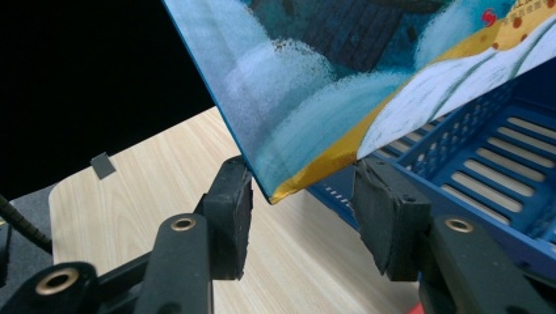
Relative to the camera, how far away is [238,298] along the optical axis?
227mm

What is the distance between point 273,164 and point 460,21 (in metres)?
0.079

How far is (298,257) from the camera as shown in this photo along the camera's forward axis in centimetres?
24.5

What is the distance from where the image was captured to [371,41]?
0.262 feet

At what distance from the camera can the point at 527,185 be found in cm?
26.2

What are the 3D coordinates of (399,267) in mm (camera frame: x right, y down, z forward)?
(31, 28, 72)

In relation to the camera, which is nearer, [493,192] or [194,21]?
[194,21]

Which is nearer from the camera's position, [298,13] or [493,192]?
[298,13]

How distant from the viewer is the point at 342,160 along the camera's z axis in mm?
88

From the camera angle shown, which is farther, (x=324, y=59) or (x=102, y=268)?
(x=102, y=268)

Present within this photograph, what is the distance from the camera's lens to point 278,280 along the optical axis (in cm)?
23.3

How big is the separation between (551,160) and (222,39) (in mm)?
354

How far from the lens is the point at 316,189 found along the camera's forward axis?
0.283m

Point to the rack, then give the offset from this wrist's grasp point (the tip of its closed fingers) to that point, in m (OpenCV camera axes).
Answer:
(498, 162), offset (0.215, 0.000, 0.173)

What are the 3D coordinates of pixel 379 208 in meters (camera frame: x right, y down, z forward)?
(0.028, 0.014, 0.077)

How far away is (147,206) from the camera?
309mm

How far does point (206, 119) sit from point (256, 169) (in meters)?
0.346

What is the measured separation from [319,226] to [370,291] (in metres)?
0.068
